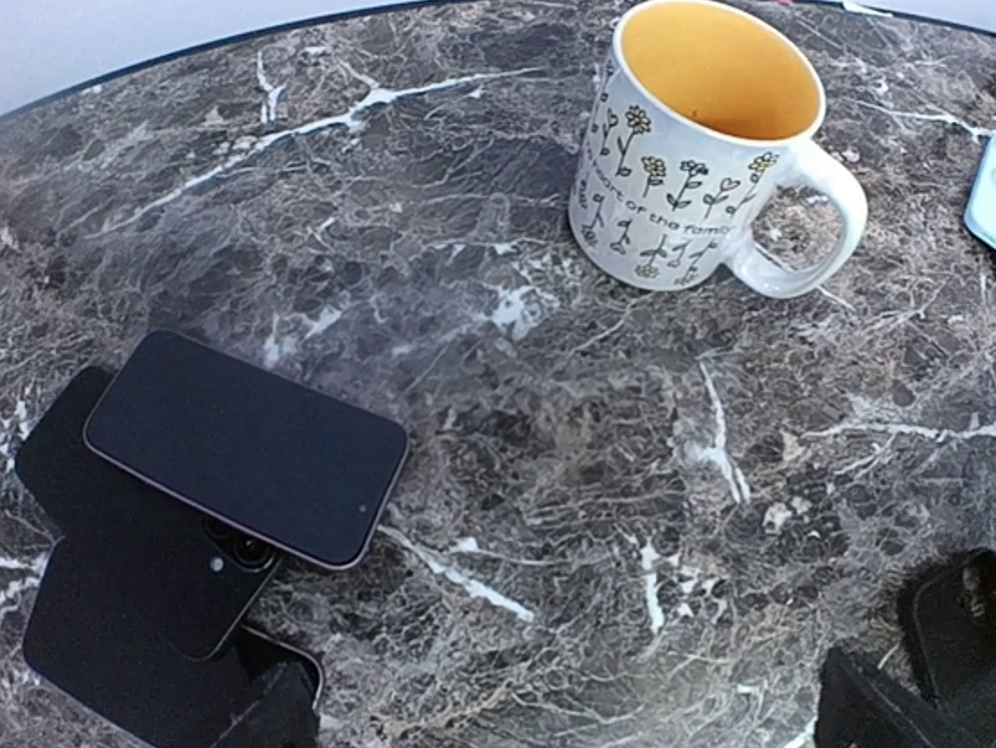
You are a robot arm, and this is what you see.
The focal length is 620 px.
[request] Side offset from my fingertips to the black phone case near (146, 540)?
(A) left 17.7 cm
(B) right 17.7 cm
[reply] (A) left 17.7 cm
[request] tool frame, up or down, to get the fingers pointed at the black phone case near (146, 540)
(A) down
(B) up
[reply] (A) down
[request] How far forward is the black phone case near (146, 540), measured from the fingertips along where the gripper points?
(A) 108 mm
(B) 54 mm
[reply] (A) 108 mm
